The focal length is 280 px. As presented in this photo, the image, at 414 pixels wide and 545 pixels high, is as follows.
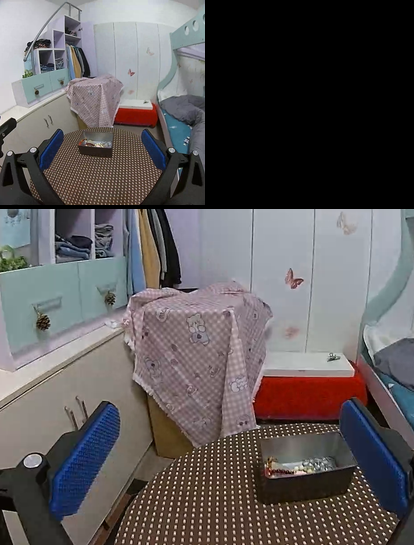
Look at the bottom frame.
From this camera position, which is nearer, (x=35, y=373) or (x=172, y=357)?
(x=35, y=373)

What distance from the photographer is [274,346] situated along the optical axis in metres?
1.805

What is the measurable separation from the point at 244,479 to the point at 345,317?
5.030ft

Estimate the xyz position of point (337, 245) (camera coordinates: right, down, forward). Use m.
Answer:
(0.810, -0.788, 1.427)

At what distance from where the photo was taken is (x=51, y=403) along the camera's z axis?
0.726 metres

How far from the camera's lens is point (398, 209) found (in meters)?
1.206

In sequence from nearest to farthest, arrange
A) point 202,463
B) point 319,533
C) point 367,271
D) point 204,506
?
1. point 319,533
2. point 204,506
3. point 202,463
4. point 367,271

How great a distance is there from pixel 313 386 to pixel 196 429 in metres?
0.717

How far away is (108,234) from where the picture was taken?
1.103m

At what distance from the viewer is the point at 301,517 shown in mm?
358

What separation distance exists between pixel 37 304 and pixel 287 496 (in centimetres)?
83.3

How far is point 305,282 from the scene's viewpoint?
5.181 feet

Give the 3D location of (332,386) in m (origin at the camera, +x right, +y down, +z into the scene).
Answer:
(0.715, 0.073, 1.474)

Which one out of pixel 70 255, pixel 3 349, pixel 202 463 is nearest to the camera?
pixel 202 463

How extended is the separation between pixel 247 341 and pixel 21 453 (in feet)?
3.670

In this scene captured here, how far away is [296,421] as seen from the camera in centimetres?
165.0

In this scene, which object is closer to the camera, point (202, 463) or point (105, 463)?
point (202, 463)

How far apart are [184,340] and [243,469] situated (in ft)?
2.486

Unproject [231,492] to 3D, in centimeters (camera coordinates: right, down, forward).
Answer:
(3.6, 18.9, 42.3)

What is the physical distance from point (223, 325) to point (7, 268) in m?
0.848

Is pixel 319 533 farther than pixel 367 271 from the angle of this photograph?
No

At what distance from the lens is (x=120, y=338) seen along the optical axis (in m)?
1.088

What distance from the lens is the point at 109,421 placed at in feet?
0.354
